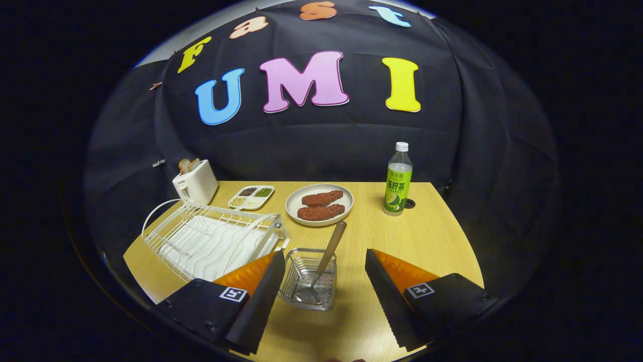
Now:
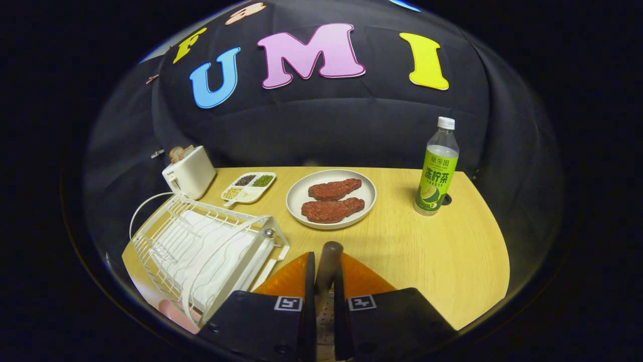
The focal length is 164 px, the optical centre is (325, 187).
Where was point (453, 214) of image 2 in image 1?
[416, 214]
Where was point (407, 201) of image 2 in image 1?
[378, 206]
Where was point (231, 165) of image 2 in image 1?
[232, 179]
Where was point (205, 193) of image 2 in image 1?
[211, 202]
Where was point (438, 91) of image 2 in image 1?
[411, 113]
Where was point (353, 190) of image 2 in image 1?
[336, 199]
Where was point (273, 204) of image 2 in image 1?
[274, 210]
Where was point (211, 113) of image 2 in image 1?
[215, 129]
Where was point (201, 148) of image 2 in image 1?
[206, 161]
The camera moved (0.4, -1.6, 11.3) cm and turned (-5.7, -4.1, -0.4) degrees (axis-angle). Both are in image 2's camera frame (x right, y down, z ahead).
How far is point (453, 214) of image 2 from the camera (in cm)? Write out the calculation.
Same point in image 1: (416, 214)
Lens distortion: too large to triangulate
Depth ~ 25.3 cm
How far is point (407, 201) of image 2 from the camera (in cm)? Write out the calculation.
Same point in image 1: (378, 206)
Lens distortion: too large to triangulate
Depth ~ 31.5 cm
